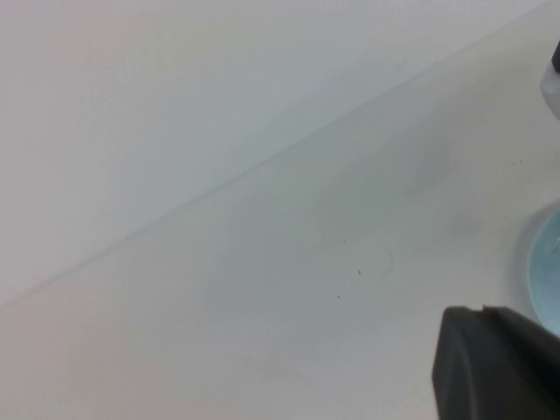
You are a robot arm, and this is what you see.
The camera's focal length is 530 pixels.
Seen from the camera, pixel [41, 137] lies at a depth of 47.6 cm.
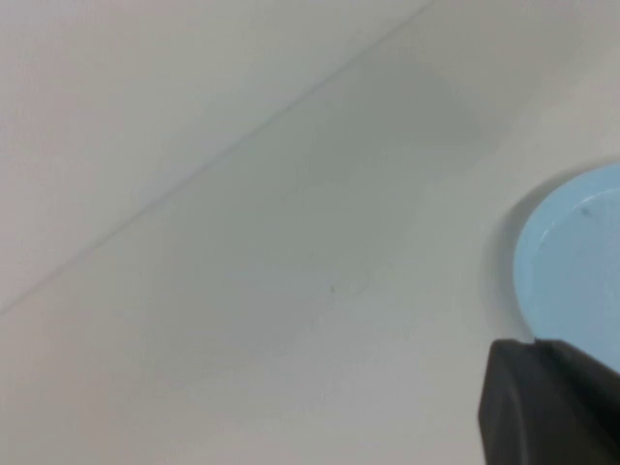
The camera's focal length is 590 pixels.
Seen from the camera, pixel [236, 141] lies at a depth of 56.5 cm.
